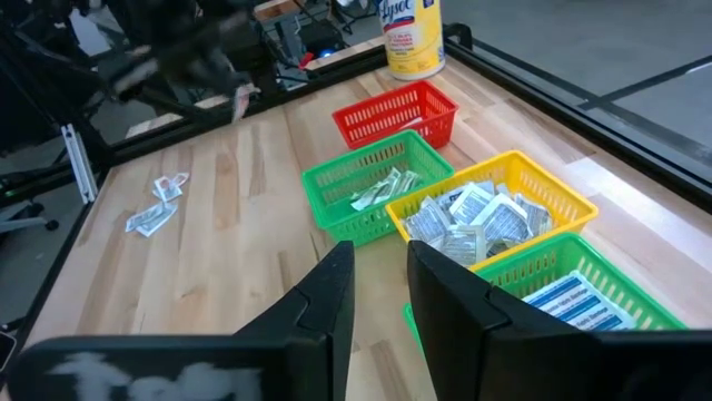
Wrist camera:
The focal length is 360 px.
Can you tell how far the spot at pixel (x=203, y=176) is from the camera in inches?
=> 23.4 inches
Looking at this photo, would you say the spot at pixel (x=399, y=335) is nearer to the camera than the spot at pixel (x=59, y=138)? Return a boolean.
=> true
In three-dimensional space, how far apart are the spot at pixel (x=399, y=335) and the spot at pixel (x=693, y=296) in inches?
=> 9.0 inches
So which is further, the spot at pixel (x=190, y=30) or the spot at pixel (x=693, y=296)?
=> the spot at pixel (x=190, y=30)
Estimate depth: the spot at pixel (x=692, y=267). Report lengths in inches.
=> 11.5 inches
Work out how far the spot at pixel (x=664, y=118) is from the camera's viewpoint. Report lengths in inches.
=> 61.6 inches
